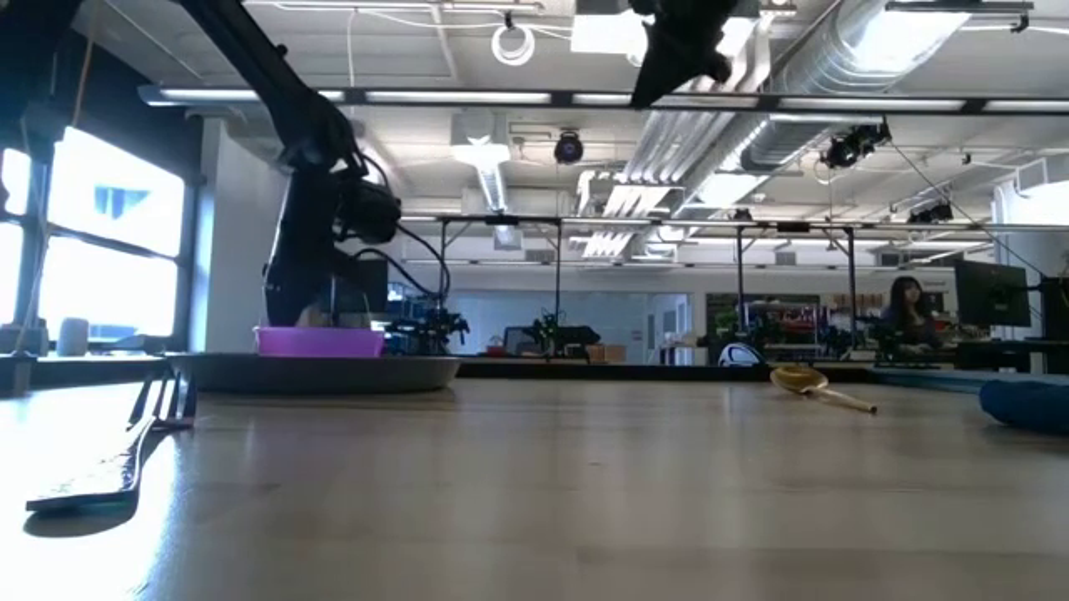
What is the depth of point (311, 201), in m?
0.613
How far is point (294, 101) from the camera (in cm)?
60.2
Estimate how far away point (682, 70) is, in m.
0.537
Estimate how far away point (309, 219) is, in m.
0.613
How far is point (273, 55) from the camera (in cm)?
58.7
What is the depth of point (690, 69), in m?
0.533
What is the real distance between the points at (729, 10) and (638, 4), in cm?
9.9
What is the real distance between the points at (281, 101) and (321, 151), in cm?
6.4
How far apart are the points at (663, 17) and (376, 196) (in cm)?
38.9
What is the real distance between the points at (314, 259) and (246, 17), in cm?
25.7
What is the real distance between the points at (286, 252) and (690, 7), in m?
0.476
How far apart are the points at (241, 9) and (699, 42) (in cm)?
46.5
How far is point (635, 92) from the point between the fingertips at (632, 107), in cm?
1.5
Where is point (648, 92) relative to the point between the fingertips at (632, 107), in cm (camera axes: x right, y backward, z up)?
1.3, 1.9, 0.8
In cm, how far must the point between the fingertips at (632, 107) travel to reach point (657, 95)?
2.7
